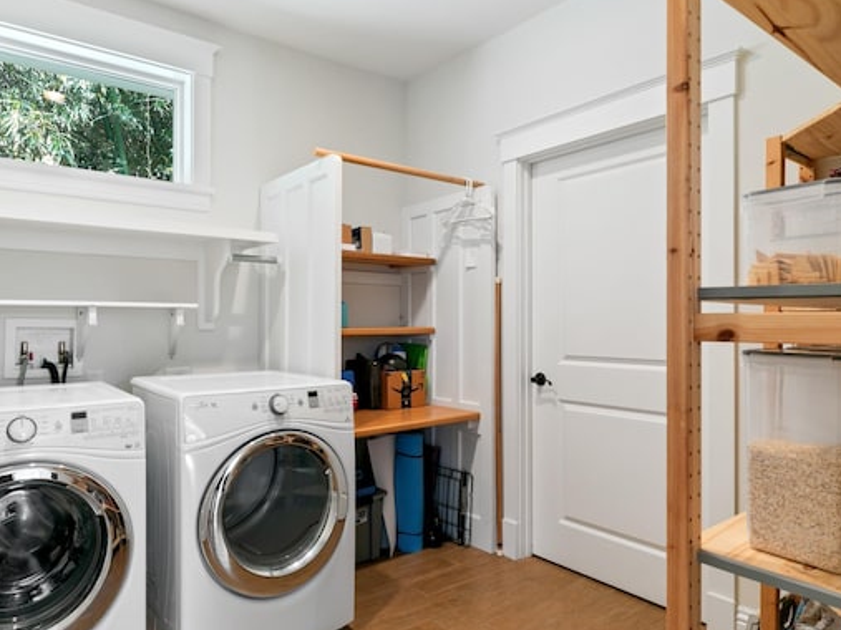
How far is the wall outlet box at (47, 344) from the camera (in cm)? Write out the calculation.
Endpoints: (4, 347), (79, 347)
Actual span ≈ 31.3 cm
Apparent span = 79 − 4 = 75 px
Focal length ≈ 570 px
Depth = focal length × actual span ÷ apparent span = 570 × 31.3 ÷ 75 = 237.9 cm
